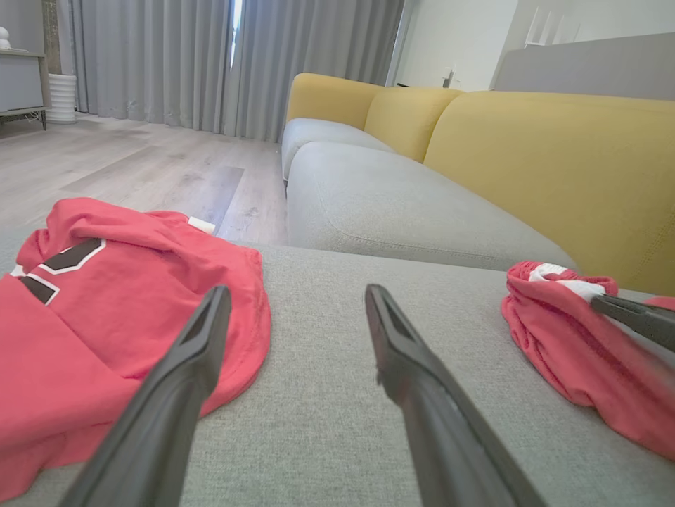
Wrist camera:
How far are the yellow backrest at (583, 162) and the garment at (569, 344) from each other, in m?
0.75

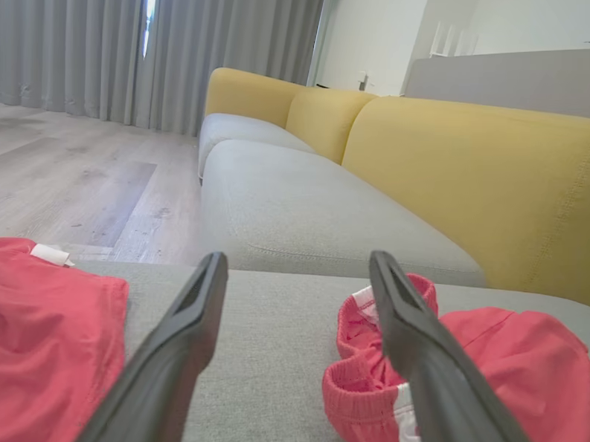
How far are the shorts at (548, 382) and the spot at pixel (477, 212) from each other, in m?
0.67

